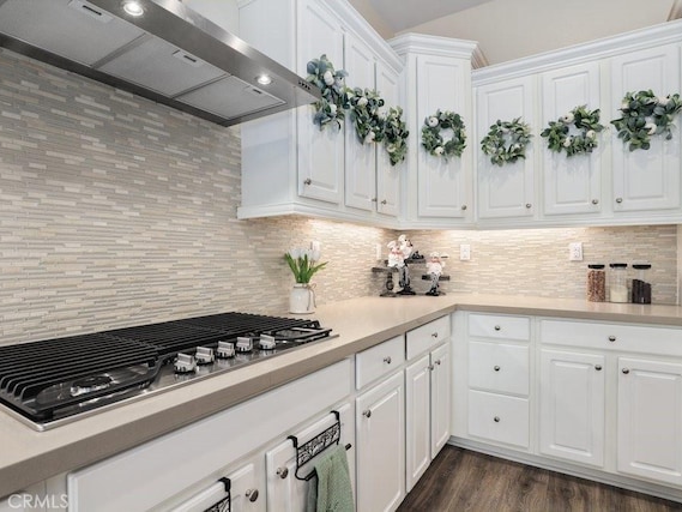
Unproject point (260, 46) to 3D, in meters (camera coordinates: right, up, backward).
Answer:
(-0.37, 0.96, -1.82)

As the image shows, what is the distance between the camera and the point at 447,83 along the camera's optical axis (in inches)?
109

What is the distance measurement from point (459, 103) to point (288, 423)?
2.46m

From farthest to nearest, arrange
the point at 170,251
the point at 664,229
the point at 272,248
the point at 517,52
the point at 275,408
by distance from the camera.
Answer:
1. the point at 517,52
2. the point at 664,229
3. the point at 272,248
4. the point at 170,251
5. the point at 275,408

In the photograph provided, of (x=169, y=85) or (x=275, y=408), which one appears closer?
(x=275, y=408)

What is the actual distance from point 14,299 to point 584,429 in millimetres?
2675

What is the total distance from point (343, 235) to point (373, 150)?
58 cm

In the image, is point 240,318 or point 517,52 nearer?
point 240,318

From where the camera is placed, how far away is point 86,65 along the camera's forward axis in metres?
1.21

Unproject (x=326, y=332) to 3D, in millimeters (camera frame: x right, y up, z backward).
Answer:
(-53, -273, -1420)

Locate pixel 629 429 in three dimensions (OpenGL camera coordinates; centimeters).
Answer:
(150, -91, -214)

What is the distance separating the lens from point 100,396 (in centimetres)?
76

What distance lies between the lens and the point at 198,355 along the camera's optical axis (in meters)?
1.06

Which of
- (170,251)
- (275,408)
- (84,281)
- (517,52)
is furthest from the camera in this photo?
(517,52)

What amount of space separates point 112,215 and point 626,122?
2.71 m

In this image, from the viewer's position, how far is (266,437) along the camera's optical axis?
104 cm

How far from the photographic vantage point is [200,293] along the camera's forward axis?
66.3 inches

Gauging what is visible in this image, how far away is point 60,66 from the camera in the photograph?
47.5 inches

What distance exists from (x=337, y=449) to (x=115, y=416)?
0.78m

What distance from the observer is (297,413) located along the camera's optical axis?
3.82 ft

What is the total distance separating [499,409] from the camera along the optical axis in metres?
2.46

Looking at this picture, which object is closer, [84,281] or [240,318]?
[84,281]

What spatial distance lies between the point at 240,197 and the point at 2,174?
3.01 ft
